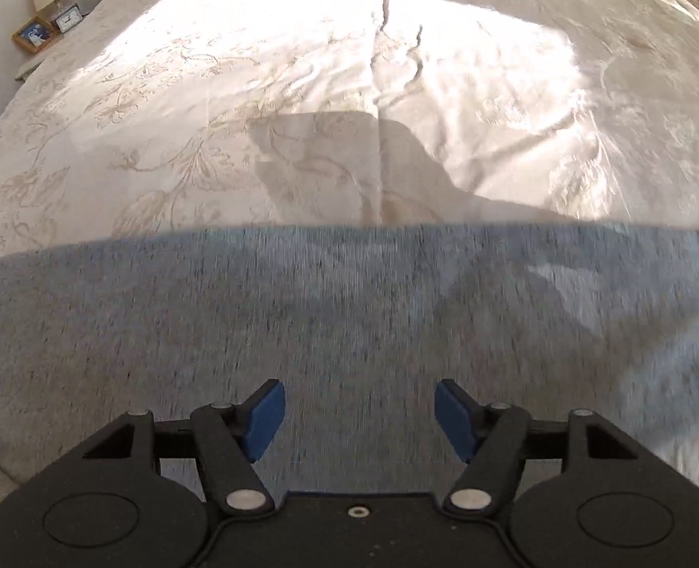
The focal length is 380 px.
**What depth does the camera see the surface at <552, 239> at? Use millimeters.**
~217 mm

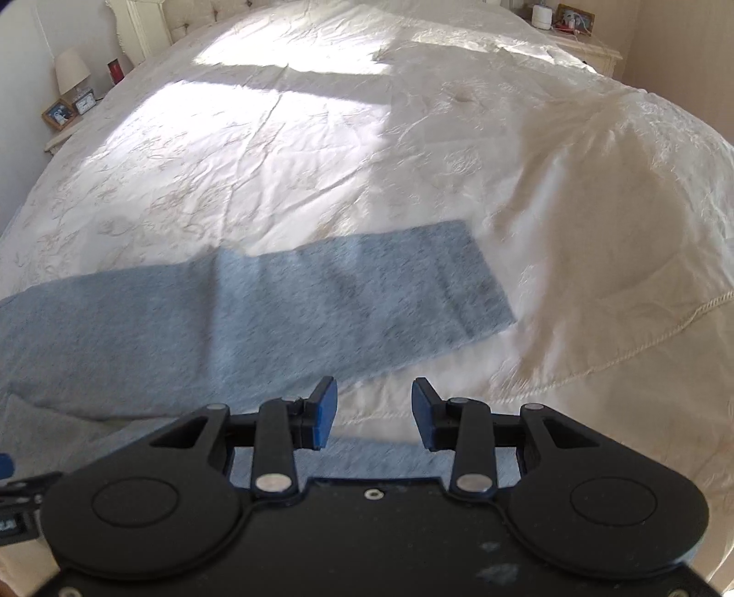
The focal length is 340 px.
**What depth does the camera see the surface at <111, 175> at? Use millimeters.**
~518 mm

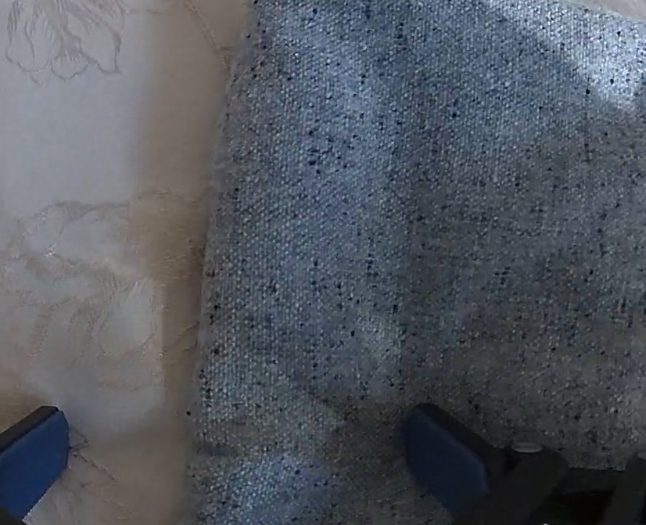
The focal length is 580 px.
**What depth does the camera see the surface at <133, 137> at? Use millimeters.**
~146 mm

